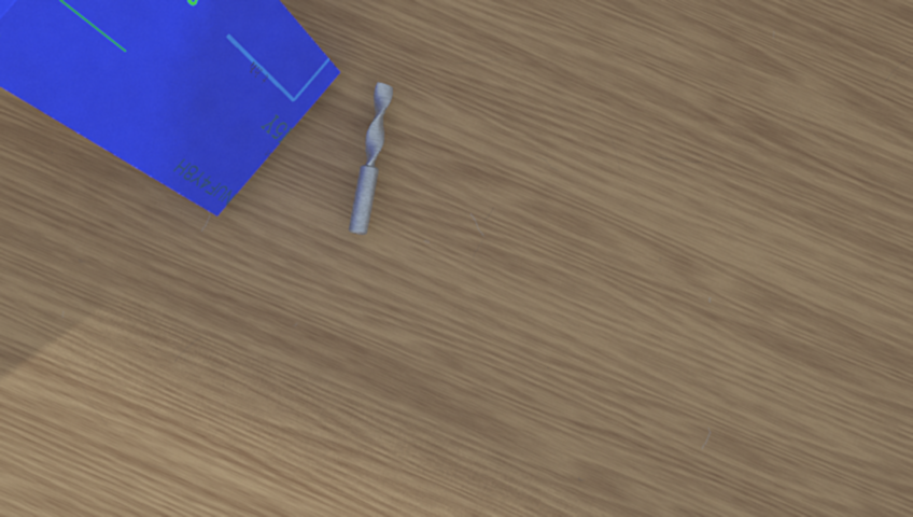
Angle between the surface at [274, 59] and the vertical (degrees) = 22
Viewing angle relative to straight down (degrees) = 3
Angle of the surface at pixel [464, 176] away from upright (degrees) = 90
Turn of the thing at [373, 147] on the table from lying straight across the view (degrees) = 80
